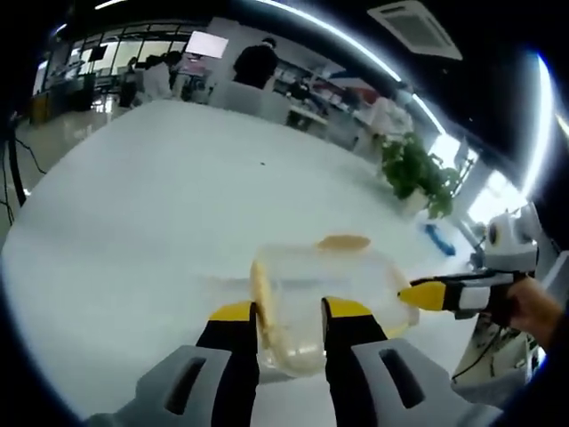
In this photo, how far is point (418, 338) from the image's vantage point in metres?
0.196

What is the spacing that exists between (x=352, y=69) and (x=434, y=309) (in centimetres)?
566.0

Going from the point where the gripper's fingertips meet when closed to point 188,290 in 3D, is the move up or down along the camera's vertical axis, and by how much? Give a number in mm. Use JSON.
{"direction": "down", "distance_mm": 24}

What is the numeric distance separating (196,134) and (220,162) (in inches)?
6.61

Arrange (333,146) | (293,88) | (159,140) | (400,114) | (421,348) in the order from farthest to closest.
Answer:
1. (293,88)
2. (400,114)
3. (333,146)
4. (159,140)
5. (421,348)

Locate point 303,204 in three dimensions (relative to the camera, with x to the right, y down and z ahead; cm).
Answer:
(2.7, -1.8, 36.7)

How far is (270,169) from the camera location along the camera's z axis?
0.433 meters

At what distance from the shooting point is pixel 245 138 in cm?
54.8

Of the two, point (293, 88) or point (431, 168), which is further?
point (293, 88)

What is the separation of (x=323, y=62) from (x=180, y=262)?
17.536 ft

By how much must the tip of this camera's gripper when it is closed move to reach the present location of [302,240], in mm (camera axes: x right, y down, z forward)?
(22, -10, 156)

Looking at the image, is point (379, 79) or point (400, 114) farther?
point (379, 79)

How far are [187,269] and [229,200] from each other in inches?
5.50

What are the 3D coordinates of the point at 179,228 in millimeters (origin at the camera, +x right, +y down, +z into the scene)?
(-136, 18, 203)

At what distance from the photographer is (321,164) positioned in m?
0.636

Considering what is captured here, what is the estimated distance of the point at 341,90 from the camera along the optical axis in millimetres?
4177

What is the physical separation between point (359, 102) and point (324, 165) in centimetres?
507.6

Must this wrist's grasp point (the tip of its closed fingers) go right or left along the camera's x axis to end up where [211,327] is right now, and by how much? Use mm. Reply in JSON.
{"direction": "left", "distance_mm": 36}

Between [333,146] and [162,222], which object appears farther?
[333,146]

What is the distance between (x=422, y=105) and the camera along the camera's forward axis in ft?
10.830

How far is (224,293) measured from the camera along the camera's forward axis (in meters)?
0.168

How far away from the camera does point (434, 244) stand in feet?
1.833

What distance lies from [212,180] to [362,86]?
18.674 ft

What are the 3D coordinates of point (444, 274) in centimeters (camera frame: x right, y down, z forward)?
(47.0, 18.6, 40.4)

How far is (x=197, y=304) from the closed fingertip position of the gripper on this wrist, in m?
0.093

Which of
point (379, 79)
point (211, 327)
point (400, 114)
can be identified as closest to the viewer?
point (211, 327)

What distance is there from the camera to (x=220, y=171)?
0.341 meters
